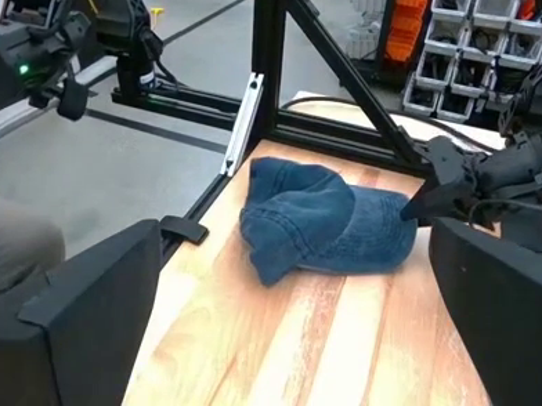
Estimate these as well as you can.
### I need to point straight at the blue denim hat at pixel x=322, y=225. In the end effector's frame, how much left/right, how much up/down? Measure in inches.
Right 2.5 in and down 6.6 in.

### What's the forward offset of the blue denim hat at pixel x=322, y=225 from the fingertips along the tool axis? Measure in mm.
310 mm.

